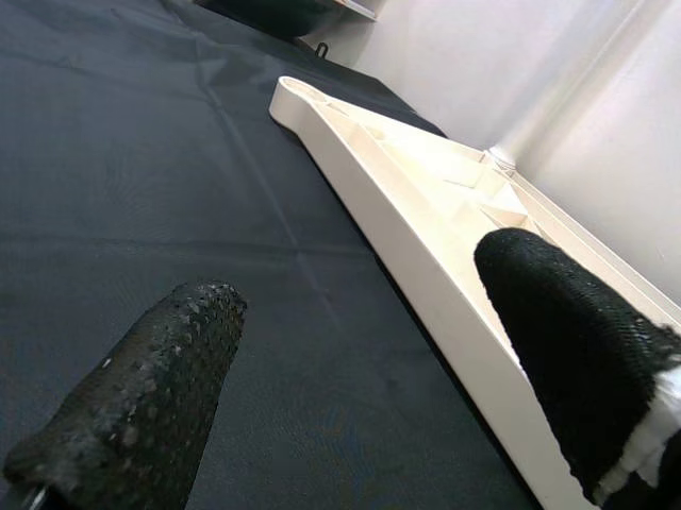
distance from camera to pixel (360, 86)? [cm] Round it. about 74cm
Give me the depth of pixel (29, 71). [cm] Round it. about 28cm
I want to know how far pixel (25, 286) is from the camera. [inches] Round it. about 6in
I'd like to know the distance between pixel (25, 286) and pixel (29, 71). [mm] about 196mm
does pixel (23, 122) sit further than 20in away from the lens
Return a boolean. false
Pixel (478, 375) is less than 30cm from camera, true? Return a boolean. true
